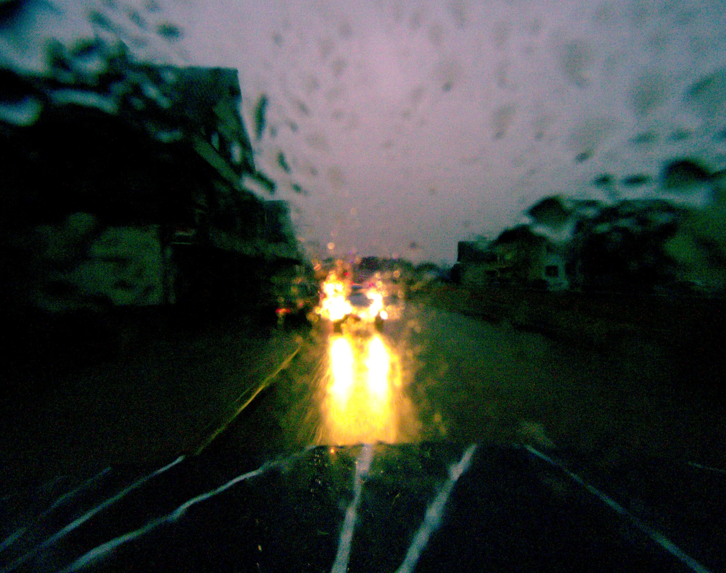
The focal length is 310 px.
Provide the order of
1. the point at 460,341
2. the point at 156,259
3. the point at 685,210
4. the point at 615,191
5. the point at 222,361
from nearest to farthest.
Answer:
the point at 222,361 → the point at 460,341 → the point at 156,259 → the point at 685,210 → the point at 615,191

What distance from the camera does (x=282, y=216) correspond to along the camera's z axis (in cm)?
3091

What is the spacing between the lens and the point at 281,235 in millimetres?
28979

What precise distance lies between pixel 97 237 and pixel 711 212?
33864 millimetres

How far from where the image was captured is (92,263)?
32.9 ft

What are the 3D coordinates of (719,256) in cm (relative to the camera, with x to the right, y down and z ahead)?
(2369, -197, 2022)

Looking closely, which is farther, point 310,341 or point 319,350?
point 310,341

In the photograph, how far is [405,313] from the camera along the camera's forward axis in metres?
16.0

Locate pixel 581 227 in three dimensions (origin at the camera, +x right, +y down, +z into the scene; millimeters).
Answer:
(23327, -6162, 32733)

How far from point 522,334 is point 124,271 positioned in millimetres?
12521

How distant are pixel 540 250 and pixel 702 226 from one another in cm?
2288

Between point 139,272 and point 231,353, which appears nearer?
point 231,353

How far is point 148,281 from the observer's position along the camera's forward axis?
10.2 metres

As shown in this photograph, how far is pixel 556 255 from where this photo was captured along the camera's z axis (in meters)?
37.2

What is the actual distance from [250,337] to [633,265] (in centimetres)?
3825

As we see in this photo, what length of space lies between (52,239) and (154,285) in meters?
3.30

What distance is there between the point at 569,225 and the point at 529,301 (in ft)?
99.6

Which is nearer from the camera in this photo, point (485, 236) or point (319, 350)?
point (319, 350)

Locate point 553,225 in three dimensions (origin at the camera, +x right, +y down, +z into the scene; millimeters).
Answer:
(23526, -7476, 37921)

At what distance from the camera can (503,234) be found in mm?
49564

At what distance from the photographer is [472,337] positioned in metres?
8.84

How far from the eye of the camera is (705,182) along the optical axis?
2235 centimetres

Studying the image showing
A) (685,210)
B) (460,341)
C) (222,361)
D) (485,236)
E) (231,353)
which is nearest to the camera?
(222,361)
